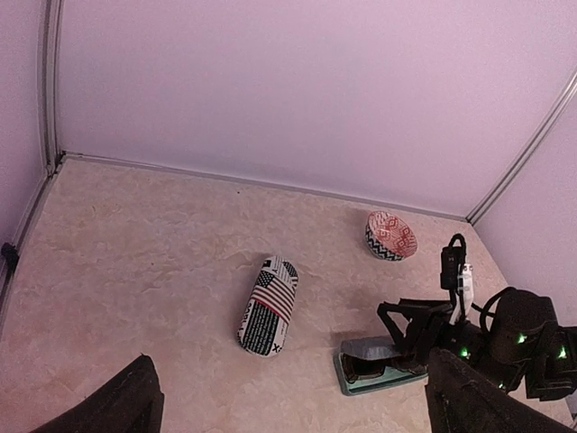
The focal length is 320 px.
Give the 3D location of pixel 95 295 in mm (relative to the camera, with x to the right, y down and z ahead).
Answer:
(-254, 102, 355)

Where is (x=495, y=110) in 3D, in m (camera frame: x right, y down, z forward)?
(0.518, -0.268, 0.656)

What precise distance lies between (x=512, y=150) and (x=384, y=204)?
17.86 inches

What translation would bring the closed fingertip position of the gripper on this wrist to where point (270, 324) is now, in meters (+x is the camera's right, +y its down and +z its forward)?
(-0.026, 0.085, 0.294)

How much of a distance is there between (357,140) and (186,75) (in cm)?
36.9

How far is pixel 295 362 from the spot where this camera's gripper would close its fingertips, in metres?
0.340

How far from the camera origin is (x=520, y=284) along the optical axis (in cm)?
78.0

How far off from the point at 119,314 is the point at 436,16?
2.311ft

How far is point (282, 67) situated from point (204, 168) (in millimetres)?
254

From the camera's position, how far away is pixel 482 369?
0.286m

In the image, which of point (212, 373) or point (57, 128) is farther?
point (57, 128)

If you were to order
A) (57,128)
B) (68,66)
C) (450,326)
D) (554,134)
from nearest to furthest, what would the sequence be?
(450,326) → (68,66) → (57,128) → (554,134)

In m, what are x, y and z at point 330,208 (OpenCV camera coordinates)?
(0.088, -0.018, 0.683)

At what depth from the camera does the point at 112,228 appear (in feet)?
1.431

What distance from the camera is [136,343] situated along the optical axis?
0.337 meters

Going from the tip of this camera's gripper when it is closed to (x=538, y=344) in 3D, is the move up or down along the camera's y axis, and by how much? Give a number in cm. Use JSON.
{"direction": "down", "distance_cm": 7.9}

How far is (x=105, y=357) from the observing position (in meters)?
0.307

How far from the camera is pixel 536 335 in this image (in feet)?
0.778

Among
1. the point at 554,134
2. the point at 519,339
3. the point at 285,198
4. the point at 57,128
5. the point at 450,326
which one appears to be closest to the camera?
the point at 519,339

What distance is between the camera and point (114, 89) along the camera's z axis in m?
0.453

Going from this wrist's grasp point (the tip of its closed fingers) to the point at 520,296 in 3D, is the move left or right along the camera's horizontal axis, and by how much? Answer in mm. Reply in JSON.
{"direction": "right", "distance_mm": 243}

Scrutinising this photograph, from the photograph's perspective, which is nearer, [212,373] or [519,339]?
[519,339]

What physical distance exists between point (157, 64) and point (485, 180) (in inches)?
36.45

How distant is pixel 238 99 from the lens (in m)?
0.530

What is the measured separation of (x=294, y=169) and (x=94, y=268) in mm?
442

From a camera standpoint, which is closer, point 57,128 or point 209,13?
point 209,13

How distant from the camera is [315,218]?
636 millimetres
